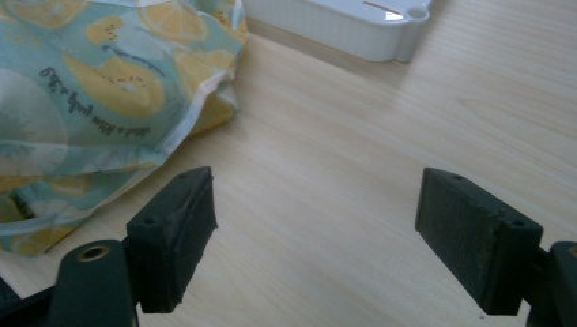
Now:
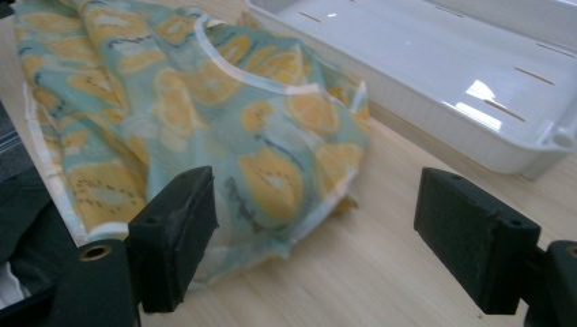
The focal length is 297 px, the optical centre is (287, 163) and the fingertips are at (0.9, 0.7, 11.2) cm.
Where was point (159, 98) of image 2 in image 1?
out of view
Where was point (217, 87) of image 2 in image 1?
[61, 11]
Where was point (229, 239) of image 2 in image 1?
[66, 135]
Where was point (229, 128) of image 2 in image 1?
[73, 44]
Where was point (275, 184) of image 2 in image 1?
[127, 88]
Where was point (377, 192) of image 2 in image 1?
[263, 100]
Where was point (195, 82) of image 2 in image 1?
[38, 11]
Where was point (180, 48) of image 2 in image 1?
out of view
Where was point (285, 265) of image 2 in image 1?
[163, 174]
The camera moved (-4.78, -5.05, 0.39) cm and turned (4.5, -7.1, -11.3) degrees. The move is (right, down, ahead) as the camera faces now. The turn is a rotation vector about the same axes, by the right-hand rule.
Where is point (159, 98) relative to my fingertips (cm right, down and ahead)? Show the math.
Match in image 1: out of view, so can't triangulate
Estimated depth ≈ 15.5 cm
Right of the camera = (x − centre x) × depth / focal length = (159 − 287) × 15.5 / 297 = -6.7 cm
Down from the camera = (y − centre y) × depth / focal length = (98 − 163) × 15.5 / 297 = -3.4 cm
Offset = (right, down, depth) − fingertips = (-6.7, -3.4, 15.5) − (0.9, 0.7, 11.2) = (-7.6, -4.1, 4.3) cm
Between the fingers? no
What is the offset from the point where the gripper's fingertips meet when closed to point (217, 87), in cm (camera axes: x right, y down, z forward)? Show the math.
Match in image 1: (61, 11)
Lens distortion: small
With the camera's turn undone = (61, 11) rotated by (-4.5, 7.1, 11.3) degrees = (149, 16)
Shift in y = 16 − 87 = -71 px
Pixels from centre = 16 − 163 = -147 px
Depth = (focal length × move down − pixels from centre × move ahead) / shift = (297 × (-5.05) − (-147) × 0.39) / (-71) = (-1499.85 − (-57.33)) / (-71) = -1442.52 / (-71) = 20.3 cm
Right of the camera = (x − centre x) × depth / focal length = (217 − 287) × 20.3 / 297 = -4.8 cm
Down from the camera = (y − centre y) × depth / focal length = (87 − 163) × 20.3 / 297 = -5.2 cm
Offset = (right, down, depth) − fingertips = (-4.8, -5.2, 20.3) − (0.9, 0.7, 11.2) = (-5.7, -5.9, 9.1) cm
Between the fingers? no
